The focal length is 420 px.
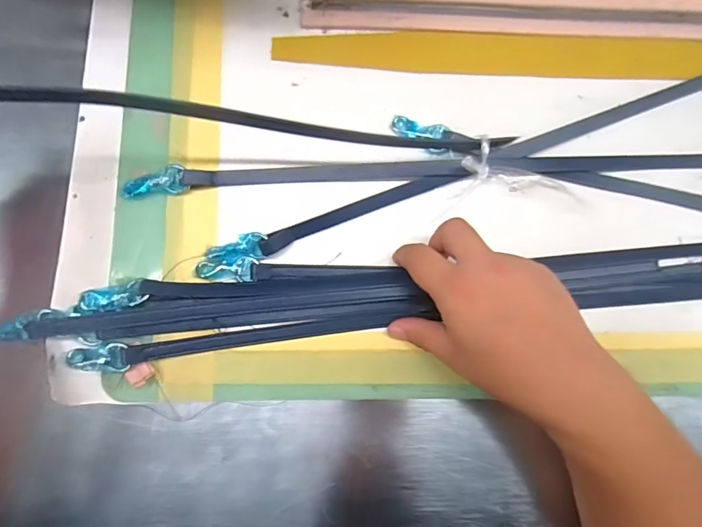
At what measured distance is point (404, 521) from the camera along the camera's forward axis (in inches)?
12.70

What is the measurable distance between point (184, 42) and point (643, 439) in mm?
449

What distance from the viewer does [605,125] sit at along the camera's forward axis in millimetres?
350

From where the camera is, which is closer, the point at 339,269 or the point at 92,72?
the point at 339,269

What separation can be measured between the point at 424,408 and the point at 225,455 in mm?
157

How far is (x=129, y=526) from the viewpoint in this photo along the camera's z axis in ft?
1.053

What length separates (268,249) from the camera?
335 millimetres

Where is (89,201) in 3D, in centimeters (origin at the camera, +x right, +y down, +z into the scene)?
(-20.6, -4.9, 35.1)

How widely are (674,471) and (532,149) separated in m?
0.249

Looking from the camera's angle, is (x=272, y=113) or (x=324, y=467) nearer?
(x=324, y=467)

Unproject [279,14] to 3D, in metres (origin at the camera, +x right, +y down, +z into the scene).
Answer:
(-0.062, -0.217, 0.372)

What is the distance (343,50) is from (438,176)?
0.141 metres

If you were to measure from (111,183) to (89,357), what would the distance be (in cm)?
13.6

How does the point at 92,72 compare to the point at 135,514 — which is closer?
the point at 135,514

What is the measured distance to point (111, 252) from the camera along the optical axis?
34.6 centimetres

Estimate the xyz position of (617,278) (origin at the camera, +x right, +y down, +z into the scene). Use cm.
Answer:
(21.9, 1.2, 33.1)

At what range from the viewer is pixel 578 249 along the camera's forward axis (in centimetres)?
33.9

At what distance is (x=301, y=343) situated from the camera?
0.338 meters

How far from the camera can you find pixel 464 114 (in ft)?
1.144

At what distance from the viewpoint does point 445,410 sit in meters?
0.331

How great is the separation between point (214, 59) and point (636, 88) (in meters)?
0.365
